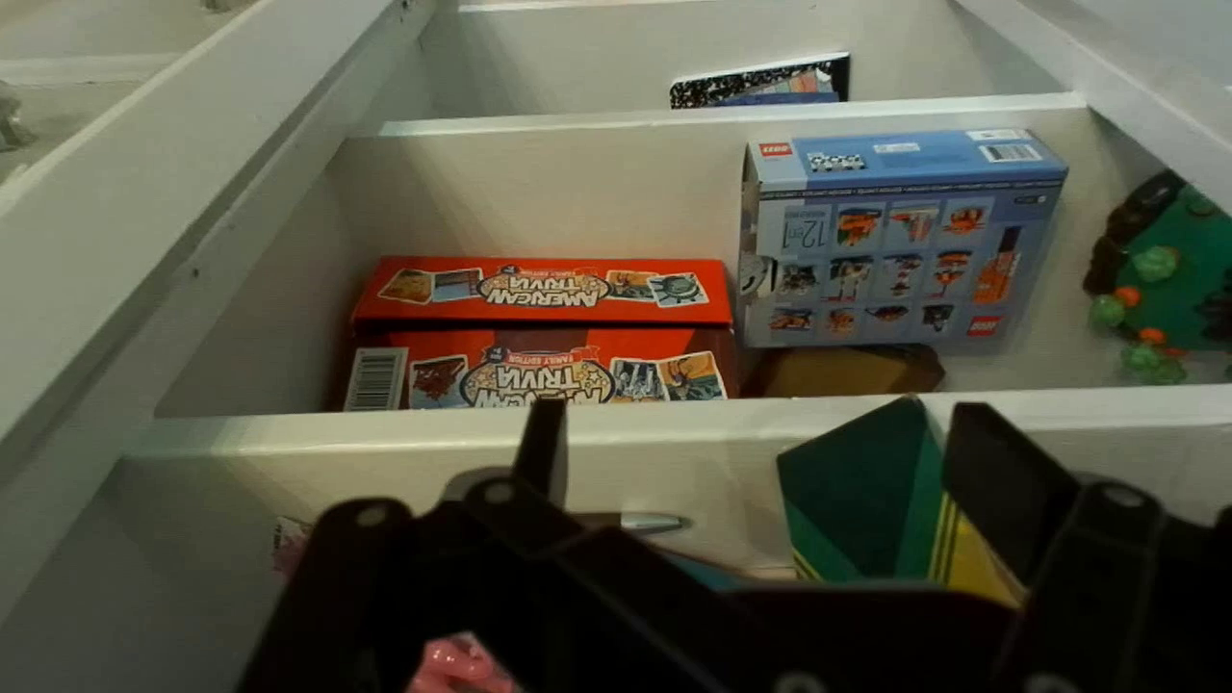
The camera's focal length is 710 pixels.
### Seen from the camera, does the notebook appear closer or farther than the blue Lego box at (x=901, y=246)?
Farther.

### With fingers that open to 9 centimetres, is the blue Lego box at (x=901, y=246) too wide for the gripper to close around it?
Yes.

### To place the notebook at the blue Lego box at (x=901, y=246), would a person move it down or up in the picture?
Down.

